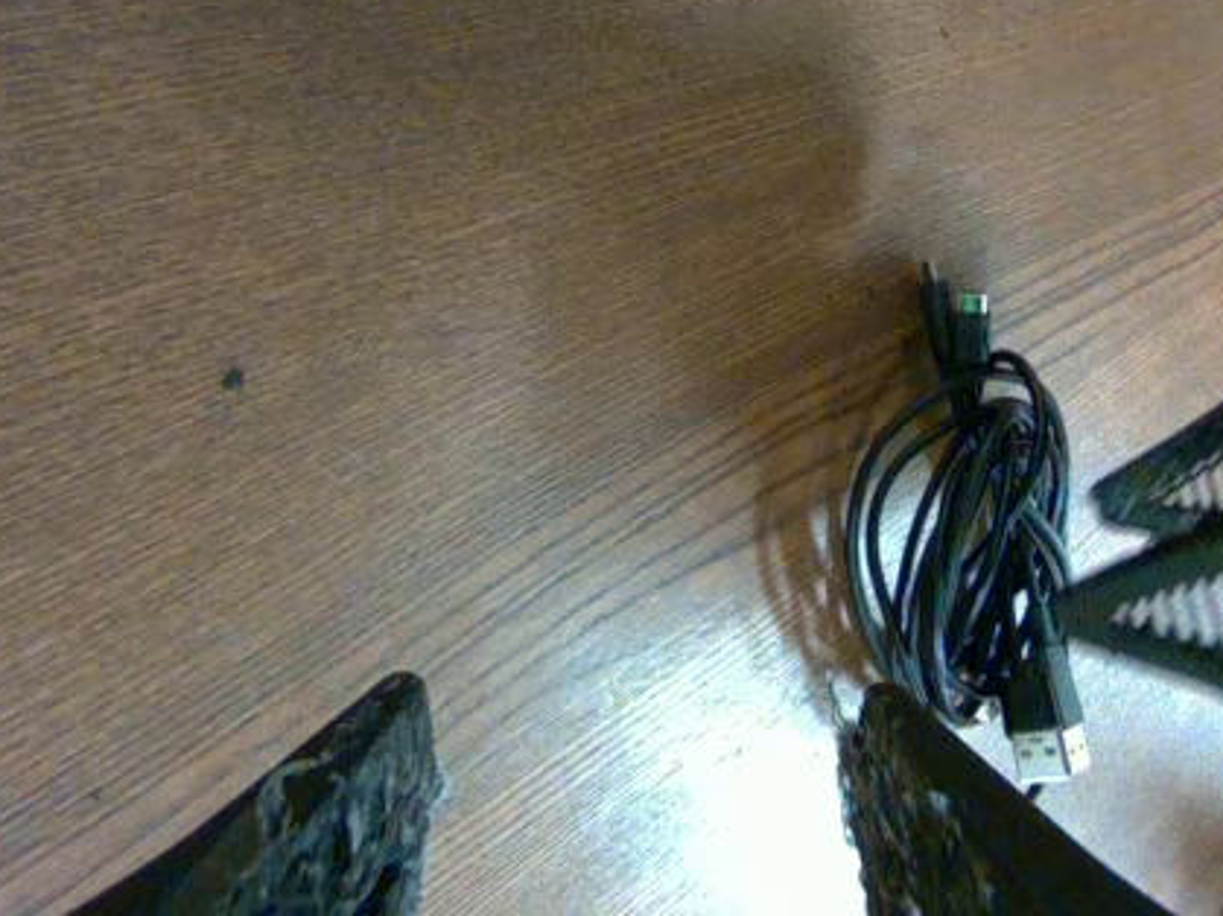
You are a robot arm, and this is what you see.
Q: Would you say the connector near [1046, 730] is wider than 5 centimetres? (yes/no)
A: No
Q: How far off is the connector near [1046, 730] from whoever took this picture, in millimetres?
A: 262
